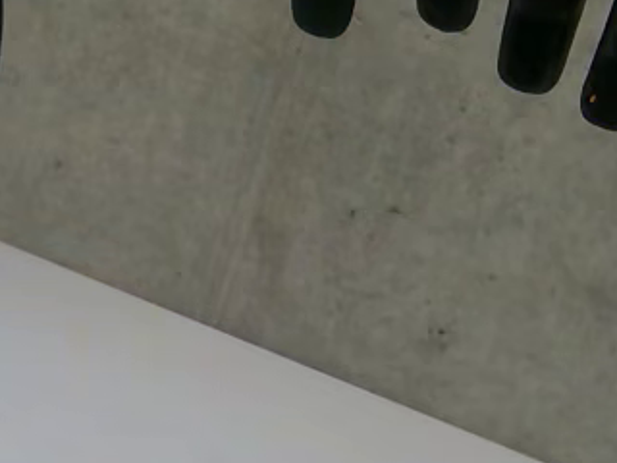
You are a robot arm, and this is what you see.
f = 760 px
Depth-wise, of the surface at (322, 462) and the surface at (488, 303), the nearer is the surface at (322, 462).
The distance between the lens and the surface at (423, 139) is 26.8 in.
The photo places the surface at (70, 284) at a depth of 29.2 in.
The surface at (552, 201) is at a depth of 25.8 in.
